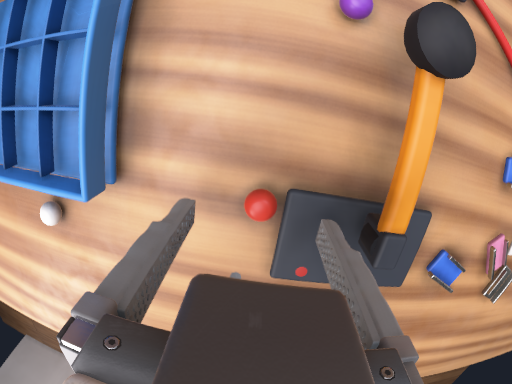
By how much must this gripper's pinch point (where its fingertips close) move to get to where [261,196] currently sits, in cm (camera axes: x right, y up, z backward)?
(0.3, 1.6, -1.2)

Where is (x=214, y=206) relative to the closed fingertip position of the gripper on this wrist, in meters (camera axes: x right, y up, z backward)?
(-0.033, 0.008, -0.035)

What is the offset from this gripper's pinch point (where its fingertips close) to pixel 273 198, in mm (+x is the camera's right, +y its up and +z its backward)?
(11, 14, -16)

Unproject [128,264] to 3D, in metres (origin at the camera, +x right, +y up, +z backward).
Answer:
(-0.049, -0.028, -0.091)

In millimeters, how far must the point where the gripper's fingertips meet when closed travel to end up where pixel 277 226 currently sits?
43

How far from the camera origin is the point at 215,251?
216 millimetres

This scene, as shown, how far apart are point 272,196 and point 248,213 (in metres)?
0.021

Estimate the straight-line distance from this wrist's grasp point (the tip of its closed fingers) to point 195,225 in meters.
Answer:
0.065

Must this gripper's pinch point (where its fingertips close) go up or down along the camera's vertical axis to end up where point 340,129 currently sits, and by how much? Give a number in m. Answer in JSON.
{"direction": "up", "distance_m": 0.064}

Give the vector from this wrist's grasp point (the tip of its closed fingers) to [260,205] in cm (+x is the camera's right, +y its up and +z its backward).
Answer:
(0.2, 1.0, -1.1)

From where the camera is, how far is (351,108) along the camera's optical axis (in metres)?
0.174

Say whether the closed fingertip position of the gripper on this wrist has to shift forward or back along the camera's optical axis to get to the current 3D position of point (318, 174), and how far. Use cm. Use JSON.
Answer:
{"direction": "forward", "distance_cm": 2.3}

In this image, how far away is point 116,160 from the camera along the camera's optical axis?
0.629 feet

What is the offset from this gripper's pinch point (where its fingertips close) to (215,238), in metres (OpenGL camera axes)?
(-0.034, -0.019, -0.044)

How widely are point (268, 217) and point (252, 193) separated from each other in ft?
0.066

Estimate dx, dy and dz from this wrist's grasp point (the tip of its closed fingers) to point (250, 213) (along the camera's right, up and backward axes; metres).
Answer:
(-0.005, 0.004, -0.014)

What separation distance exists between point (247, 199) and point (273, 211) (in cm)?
2.0

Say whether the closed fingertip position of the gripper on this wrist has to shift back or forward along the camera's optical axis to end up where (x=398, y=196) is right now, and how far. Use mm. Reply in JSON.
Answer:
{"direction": "back", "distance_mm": 32}

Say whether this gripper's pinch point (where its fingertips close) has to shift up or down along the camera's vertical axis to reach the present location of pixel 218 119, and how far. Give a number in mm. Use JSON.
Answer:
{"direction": "up", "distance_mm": 70}

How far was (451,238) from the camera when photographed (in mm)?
207
